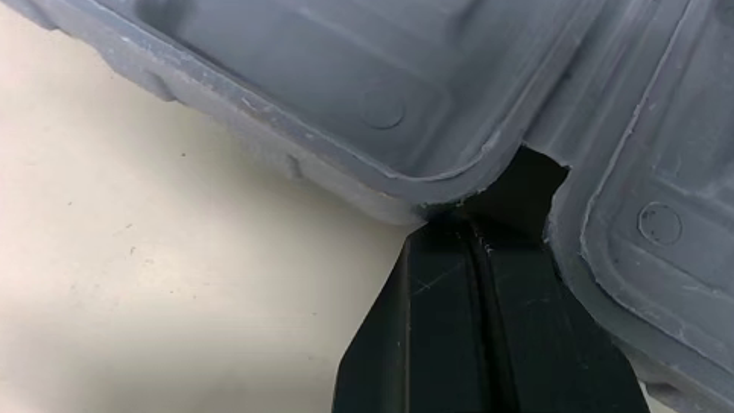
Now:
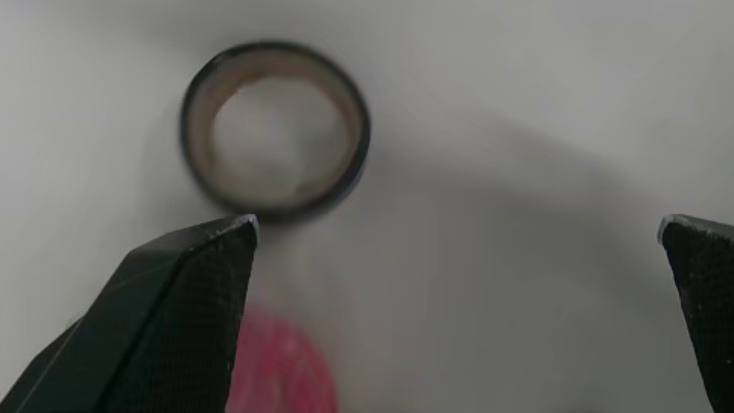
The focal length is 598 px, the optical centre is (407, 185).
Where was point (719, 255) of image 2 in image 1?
on the gripper
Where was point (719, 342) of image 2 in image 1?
on the gripper
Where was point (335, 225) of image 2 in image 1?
out of view
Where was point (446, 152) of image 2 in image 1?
out of view
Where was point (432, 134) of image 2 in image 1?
out of view
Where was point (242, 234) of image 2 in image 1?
on the gripper
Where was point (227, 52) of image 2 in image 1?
out of view
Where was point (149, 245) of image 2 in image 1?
on the gripper
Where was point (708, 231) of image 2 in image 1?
on the gripper
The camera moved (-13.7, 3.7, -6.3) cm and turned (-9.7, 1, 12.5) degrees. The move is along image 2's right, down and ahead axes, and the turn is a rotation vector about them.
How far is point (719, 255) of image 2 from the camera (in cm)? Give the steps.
Same point in image 1: it moves with the camera, so can't triangulate
Estimated depth: about 8.7 cm
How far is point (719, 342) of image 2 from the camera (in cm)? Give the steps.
Same point in image 1: it moves with the camera, so can't triangulate
Estimated depth: about 8.5 cm
